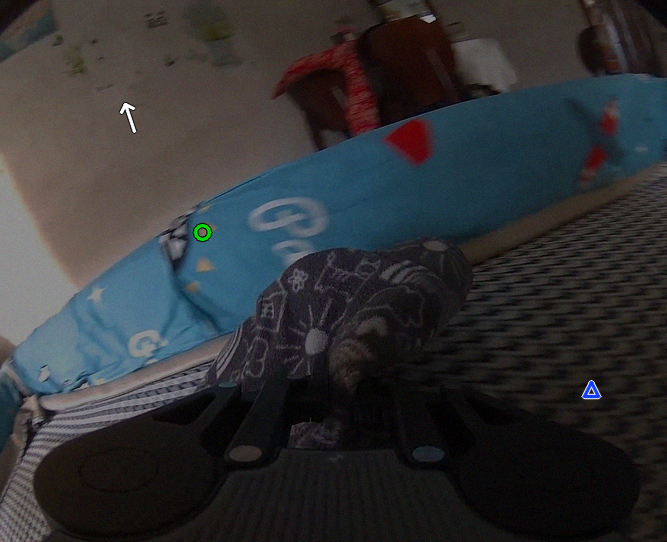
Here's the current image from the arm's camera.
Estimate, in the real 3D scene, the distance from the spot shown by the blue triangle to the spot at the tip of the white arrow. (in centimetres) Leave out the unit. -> 134.4
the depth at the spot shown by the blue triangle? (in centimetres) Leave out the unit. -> 15.5
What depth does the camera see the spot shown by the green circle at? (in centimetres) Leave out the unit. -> 36.8
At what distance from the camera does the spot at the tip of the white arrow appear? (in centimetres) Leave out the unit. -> 77.8
